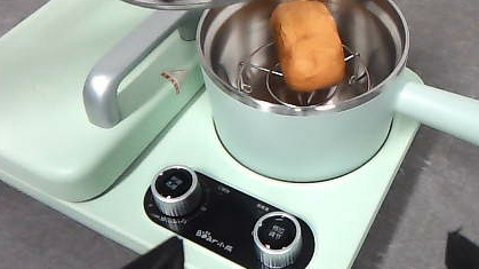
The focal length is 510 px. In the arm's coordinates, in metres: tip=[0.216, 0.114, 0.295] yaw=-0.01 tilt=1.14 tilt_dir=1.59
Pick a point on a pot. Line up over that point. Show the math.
Pot: pixel (288, 135)
Where the gripper would land: below the picture
Gap right in the picture ≈ -0.025 m
Gap up in the picture ≈ 0.177 m
Picture right, in the arm's axes = (cos(yaw), sin(yaw)) = (cos(-0.01), sin(-0.01)) = (1.000, -0.010)
Picture up, in the arm's axes = (-sin(yaw), cos(yaw)) = (0.010, 1.000)
Move = gap right * picture right + gap up * picture up = -0.025 * (1.000, -0.010) + 0.177 * (0.010, 1.000) = (-0.023, 0.177) m
New position = tip + move = (0.216, 0.114) + (-0.023, 0.177) = (0.193, 0.291) m
Length of the move = sqrt((-0.023)^2 + 0.177^2) = 0.178 m
Already lined up (within 0.02 m)? 0.178 >= 0.02, so no
